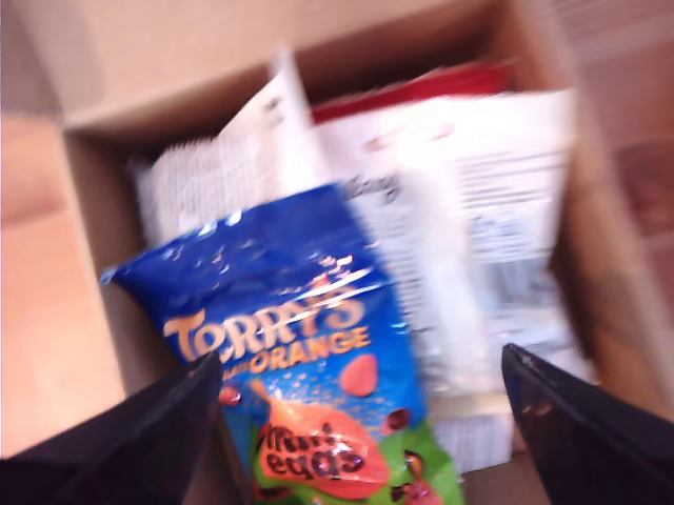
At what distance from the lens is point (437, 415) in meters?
0.21

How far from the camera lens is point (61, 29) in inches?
7.40

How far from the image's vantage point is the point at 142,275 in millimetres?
190

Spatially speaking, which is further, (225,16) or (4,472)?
(225,16)

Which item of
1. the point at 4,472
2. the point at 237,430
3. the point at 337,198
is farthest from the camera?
the point at 237,430

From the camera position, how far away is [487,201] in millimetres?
207

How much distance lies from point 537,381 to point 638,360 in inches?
4.67

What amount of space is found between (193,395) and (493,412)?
0.462ft

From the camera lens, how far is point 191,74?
0.19 m

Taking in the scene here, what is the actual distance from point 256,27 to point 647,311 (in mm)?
186

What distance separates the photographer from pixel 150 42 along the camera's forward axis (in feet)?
0.62

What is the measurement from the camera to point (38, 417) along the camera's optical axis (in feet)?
0.83

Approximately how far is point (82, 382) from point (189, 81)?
0.548 feet

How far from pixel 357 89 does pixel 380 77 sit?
0.01m

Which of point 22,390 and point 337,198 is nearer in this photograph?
point 337,198

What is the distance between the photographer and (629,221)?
0.24m

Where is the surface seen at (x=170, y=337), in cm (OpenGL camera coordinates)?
(-7.3, -3.3, -20.1)

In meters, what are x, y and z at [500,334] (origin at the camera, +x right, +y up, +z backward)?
(0.066, -0.032, -0.203)

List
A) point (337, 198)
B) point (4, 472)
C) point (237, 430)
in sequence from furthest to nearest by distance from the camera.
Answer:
point (237, 430) → point (337, 198) → point (4, 472)

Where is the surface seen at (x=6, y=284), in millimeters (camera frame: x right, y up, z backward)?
(-183, -14, -259)

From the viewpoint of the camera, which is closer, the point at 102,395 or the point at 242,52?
the point at 242,52

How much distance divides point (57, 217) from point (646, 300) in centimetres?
28.2

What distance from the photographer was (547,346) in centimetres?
20.6
